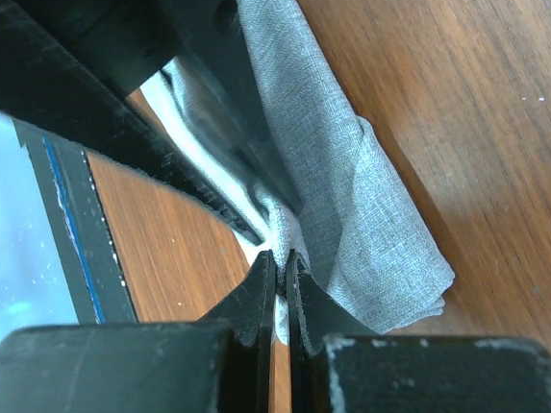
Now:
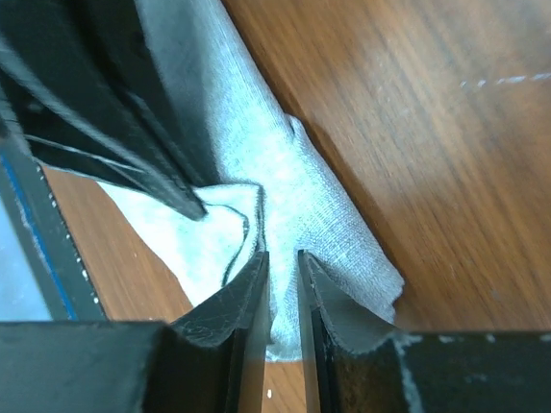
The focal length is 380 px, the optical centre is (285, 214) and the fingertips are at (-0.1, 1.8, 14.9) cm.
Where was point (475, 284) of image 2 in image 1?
[518, 280]
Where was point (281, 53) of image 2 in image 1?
[351, 60]
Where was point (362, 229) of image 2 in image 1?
[419, 222]
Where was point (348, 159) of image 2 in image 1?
[409, 159]
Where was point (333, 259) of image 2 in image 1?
[390, 248]
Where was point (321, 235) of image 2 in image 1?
[381, 225]
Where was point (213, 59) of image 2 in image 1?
[292, 59]
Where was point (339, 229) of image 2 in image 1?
[399, 220]
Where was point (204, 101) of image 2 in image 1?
[273, 96]
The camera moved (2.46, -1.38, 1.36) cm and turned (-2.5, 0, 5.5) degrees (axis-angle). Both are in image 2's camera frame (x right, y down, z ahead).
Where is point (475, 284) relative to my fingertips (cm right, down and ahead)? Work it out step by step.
Match in image 1: (518, 280)
Lens distortion: small
With the camera's turn undone = (518, 280) rotated by (2.5, 0, -5.5) degrees = (521, 241)
Disparity in x = 521 - 475 = 46 px
Pixels from centre = 521 - 285 = 236 px
Depth = (focal length * move right - pixels from centre * move ahead) / disparity = (380 * 2.46 - 236 * 1.36) / 46 = (934.8 - 320.96) / 46 = 613.84 / 46 = 13.3 cm
Right of the camera = (x - centre x) * depth / focal length = (475 - 285) * 13.3 / 380 = 6.7 cm
Down from the camera = (y - centre y) * depth / focal length = (284 - 214) * 13.3 / 380 = 2.5 cm
Offset = (right, down, depth) - fingertips = (6.7, 2.5, 13.3) - (-0.1, 1.8, 14.9) = (6.8, 0.7, -1.6) cm
Would closing now pinch that exact spot? no
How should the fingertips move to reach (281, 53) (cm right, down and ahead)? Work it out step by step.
Match in image 1: (351, 60)
Lens distortion: small
With the camera's turn undone = (351, 60) rotated by (2.5, 0, -5.5) degrees = (336, 35)
Disparity in x = 336 - 281 = 55 px
Pixels from centre = 336 - 285 = 51 px
Depth = (focal length * move right - pixels from centre * move ahead) / disparity = (380 * 2.46 - 51 * 1.36) / 55 = (934.8 - 69.36) / 55 = 865.44 / 55 = 15.7 cm
Right of the camera = (x - centre x) * depth / focal length = (281 - 285) * 15.7 / 380 = -0.2 cm
Down from the camera = (y - centre y) * depth / focal length = (53 - 214) * 15.7 / 380 = -6.7 cm
Offset = (right, down, depth) - fingertips = (-0.2, -6.7, 15.7) - (-0.1, 1.8, 14.9) = (-0.1, -8.5, 0.8) cm
Would closing now pinch that exact spot? no
